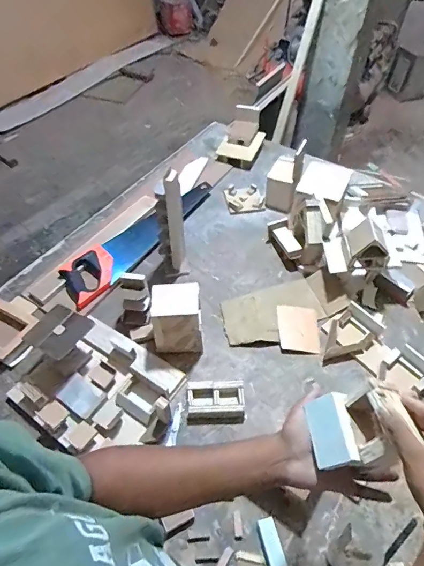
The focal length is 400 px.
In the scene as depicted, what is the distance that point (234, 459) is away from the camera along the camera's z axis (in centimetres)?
48.5

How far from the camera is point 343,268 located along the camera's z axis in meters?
0.920

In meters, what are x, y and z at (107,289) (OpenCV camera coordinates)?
(-0.255, 0.016, 0.968)

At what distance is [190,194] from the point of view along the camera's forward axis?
1.211 metres

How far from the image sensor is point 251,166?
4.322 feet

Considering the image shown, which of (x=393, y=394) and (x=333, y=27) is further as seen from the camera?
(x=333, y=27)

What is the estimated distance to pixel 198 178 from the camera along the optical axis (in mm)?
1262

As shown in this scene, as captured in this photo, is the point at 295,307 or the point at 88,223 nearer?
the point at 295,307

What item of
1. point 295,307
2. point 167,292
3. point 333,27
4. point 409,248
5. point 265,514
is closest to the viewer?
point 265,514

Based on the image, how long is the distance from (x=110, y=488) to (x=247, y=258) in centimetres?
70.8

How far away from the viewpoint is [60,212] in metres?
2.382

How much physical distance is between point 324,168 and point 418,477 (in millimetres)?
866

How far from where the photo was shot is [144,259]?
1050 mm

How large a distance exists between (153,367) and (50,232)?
69.60 inches

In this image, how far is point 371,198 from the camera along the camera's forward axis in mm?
1165

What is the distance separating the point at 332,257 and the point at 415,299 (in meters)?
0.235

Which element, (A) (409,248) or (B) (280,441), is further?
(A) (409,248)

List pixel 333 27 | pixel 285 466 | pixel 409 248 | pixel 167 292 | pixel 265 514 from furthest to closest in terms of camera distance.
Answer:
pixel 333 27, pixel 409 248, pixel 167 292, pixel 265 514, pixel 285 466

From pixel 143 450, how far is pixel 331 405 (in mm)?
236

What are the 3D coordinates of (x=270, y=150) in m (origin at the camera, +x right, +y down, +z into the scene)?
(0.198, -0.452, 1.355)

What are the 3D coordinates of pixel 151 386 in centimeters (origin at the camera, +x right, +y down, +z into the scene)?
(-11.9, 20.1, 77.5)

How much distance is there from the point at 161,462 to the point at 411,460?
27.8cm

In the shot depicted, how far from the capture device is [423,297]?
37.62 inches
